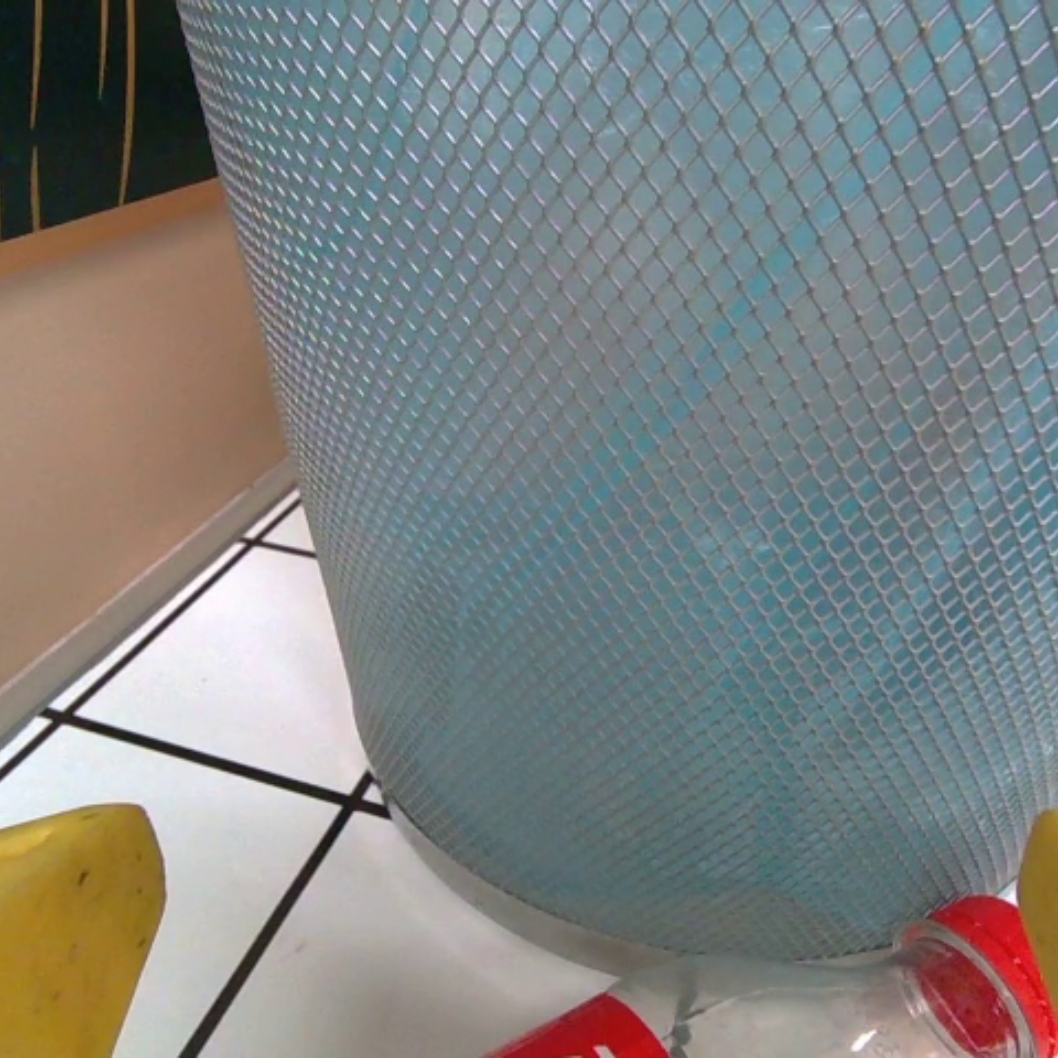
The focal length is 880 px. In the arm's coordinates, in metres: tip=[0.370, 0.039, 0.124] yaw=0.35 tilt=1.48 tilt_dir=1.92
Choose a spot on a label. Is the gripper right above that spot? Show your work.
Label: at (605, 1026)
Going straight down, the gripper lands: below the picture
Gap right in the picture ≈ 0.005 m
Gap up in the picture ≈ 0.015 m
Picture right, in the arm's axes = (cos(yaw), sin(yaw)) = (cos(0.35), sin(0.35)) = (0.939, 0.343)
Picture up, in the arm's axes = (-sin(yaw), cos(yaw)) = (-0.343, 0.939)
Move = gap right × picture right + gap up × picture up = 0.005 × (0.939, 0.343) + 0.015 × (-0.343, 0.939) = (0.000, 0.016) m
Target = tip + move = (0.370, 0.039) + (0.000, 0.016) = (0.370, 0.055) m
Length of the move = √(0.000² + 0.016²) = 0.016 m
Lined up (within 0.02 m)? 0.016 < 0.02, so yes
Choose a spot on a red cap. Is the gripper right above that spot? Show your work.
Red cap: at (986, 924)
Going straight down, the gripper lands: below the picture
Gap right in the picture ≈ 0.080 m
Gap up in the picture ≈ 0.041 m
Picture right, in the arm's axes = (cos(yaw), sin(yaw)) = (cos(0.35), sin(0.35)) = (0.939, 0.343)
Picture up, in the arm's axes = (-sin(yaw), cos(yaw)) = (-0.343, 0.939)
Move = gap right × picture right + gap up × picture up = 0.080 × (0.939, 0.343) + 0.041 × (-0.343, 0.939) = (0.061, 0.066) m
Target = tip + move = (0.370, 0.039) + (0.061, 0.066) = (0.431, 0.105) m
Length of the move = √(0.061² + 0.066²) = 0.090 m
Lined up (within 0.02 m)? 0.090 ≥ 0.02, so no
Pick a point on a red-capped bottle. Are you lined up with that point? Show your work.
Red-capped bottle: at (957, 990)
Going straight down, the gripper lands: below the picture
Gap right in the picture ≈ 0.074 m
Gap up in the picture ≈ 0.034 m
Picture right, in the arm's axes = (cos(yaw), sin(yaw)) = (cos(0.35), sin(0.35)) = (0.939, 0.343)
Picture up, in the arm's axes = (-sin(yaw), cos(yaw)) = (-0.343, 0.939)
Move = gap right × picture right + gap up × picture up = 0.074 × (0.939, 0.343) + 0.034 × (-0.343, 0.939) = (0.058, 0.057) m
Target = tip + move = (0.370, 0.039) + (0.058, 0.057) = (0.428, 0.096) m
Length of the move = √(0.058² + 0.057²) = 0.081 m
Lined up (within 0.02 m)? 0.081 ≥ 0.02, so no
